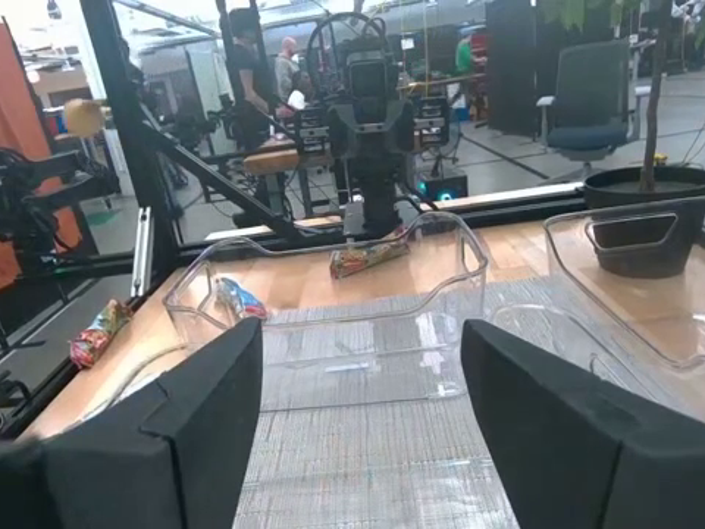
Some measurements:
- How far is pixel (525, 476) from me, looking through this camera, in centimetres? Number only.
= 8.2
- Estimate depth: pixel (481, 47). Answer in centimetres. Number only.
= 398.2
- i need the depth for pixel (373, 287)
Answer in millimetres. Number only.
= 607
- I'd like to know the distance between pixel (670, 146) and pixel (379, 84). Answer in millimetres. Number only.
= 3419
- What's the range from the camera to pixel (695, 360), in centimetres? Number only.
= 38.8
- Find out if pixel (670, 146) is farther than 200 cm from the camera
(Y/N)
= Y
